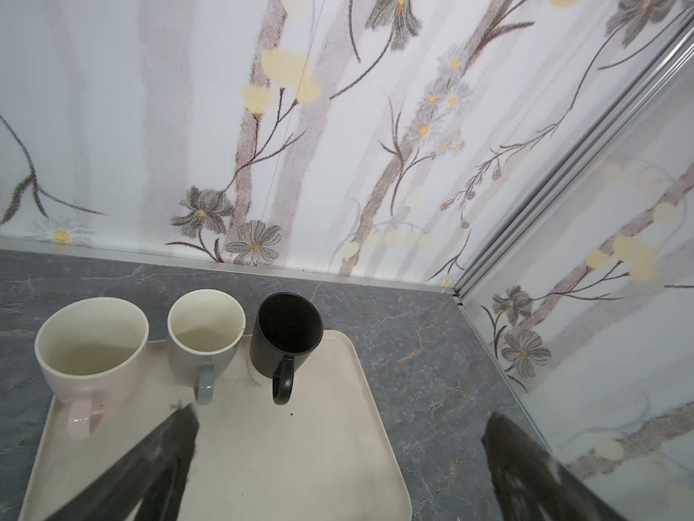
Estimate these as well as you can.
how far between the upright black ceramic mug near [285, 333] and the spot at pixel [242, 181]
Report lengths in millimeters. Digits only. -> 235
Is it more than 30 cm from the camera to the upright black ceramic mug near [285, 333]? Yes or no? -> yes
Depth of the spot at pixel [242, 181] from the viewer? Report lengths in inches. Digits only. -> 18.1
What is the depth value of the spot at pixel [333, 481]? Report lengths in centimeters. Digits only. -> 35.4
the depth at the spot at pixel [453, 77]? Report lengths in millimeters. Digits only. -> 464
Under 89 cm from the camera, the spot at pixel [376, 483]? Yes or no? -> yes
